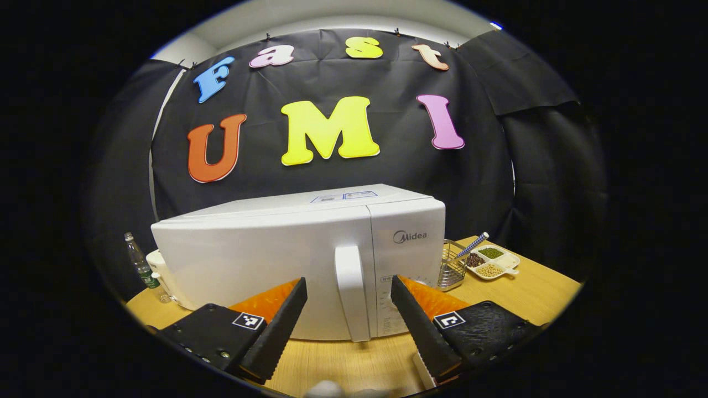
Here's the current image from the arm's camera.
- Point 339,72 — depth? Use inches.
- 22.1 in.
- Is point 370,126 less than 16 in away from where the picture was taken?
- No.
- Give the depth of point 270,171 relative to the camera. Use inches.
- 22.1 in.
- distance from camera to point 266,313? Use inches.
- 3.1 in.
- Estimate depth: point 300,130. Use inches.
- 22.4 in.
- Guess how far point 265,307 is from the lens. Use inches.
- 3.4 in.
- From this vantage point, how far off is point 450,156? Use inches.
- 23.8 in.
